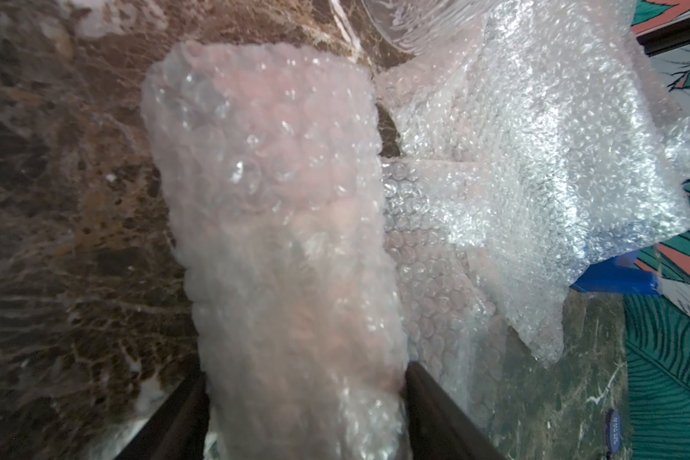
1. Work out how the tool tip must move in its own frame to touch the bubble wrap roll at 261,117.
left by 1.1 cm, then up by 7.4 cm, then forward by 1.4 cm
